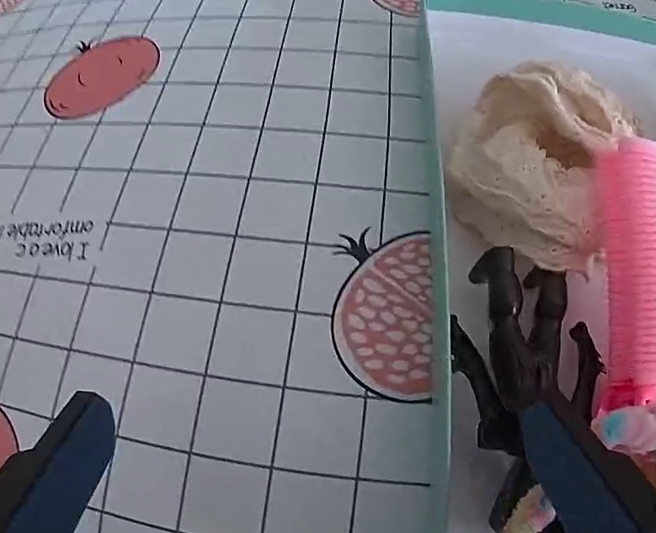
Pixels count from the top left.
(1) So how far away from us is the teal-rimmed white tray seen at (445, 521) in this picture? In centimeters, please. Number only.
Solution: 13.5
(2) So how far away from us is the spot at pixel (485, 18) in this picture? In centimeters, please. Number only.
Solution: 25.0
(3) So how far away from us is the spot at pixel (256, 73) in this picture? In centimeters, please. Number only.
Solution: 24.0
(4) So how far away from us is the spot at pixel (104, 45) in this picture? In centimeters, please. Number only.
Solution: 25.7
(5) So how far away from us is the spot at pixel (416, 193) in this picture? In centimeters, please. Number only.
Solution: 20.6
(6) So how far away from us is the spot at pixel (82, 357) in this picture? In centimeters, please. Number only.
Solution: 17.6
